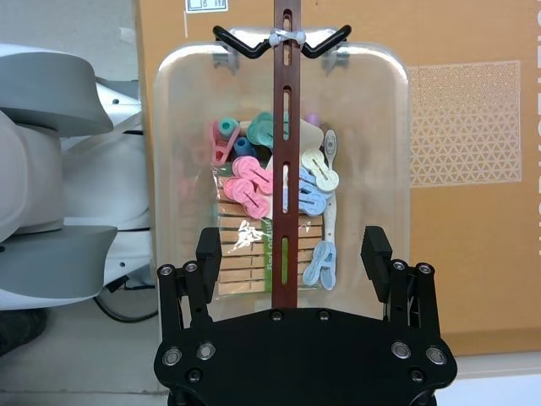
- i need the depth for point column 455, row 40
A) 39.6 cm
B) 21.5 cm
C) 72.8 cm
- A
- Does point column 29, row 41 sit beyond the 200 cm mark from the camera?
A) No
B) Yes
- A
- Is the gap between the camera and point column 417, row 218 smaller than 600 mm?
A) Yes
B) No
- A
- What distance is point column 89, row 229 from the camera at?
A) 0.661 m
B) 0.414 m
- B
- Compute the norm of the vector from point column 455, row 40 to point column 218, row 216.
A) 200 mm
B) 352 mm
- B
